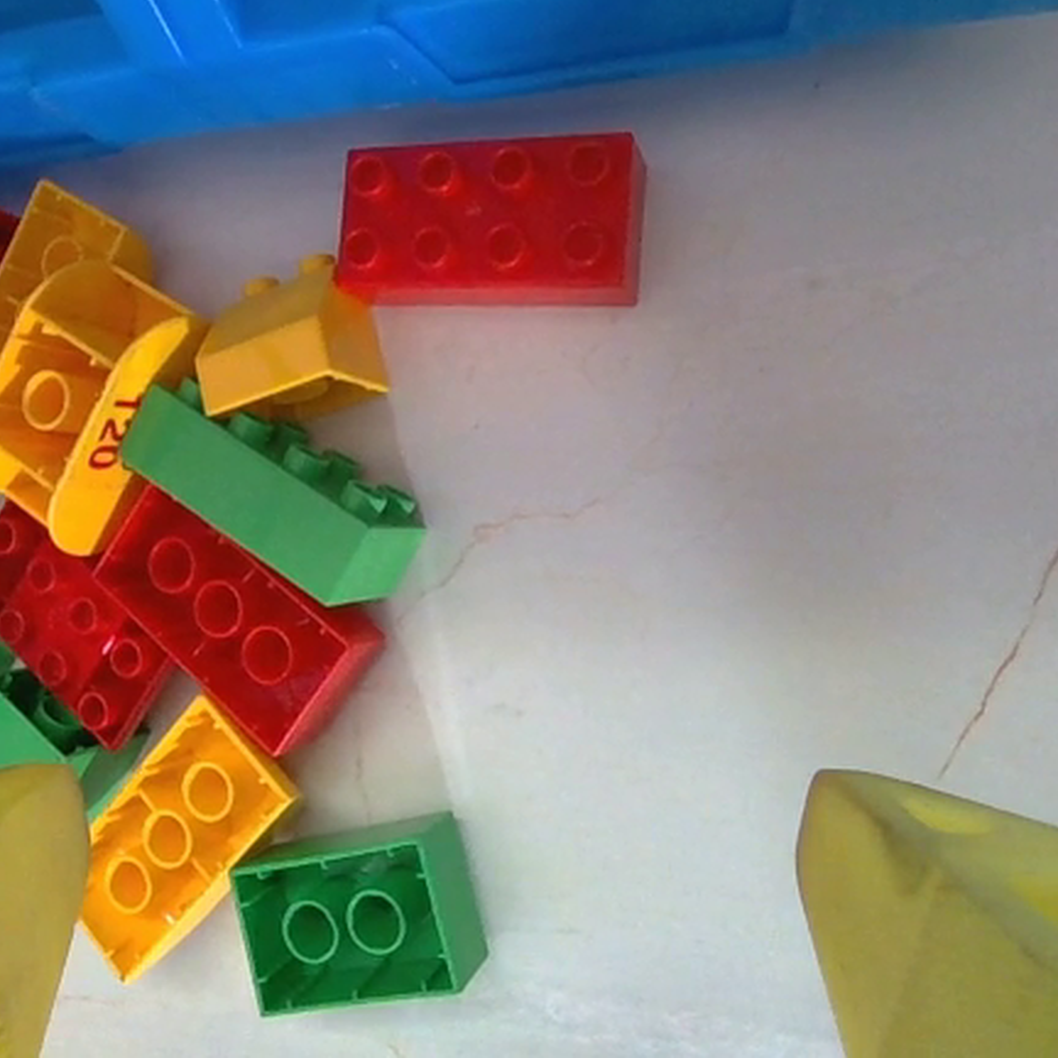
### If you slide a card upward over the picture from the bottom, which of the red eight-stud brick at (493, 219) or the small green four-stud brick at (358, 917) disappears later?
The red eight-stud brick

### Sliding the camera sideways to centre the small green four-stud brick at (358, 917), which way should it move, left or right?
Left

